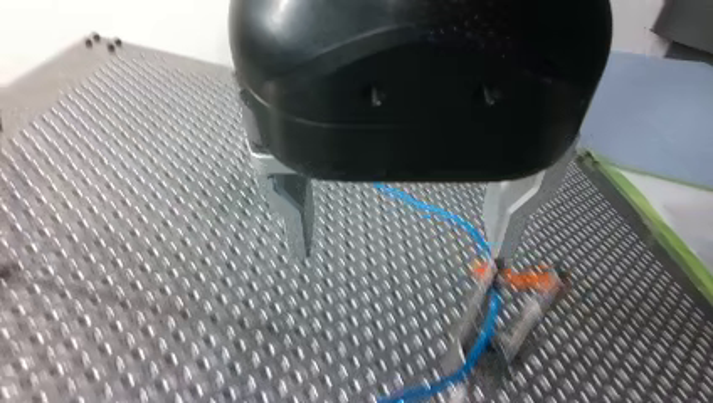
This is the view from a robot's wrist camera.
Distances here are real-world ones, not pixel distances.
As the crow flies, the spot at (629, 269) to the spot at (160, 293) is 0.499 metres.
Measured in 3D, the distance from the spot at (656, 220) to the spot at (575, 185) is 0.120 metres.
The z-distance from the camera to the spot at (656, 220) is 0.729 metres.
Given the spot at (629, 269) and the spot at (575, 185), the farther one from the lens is the spot at (575, 185).
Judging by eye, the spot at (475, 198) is 0.621 metres from the camera.
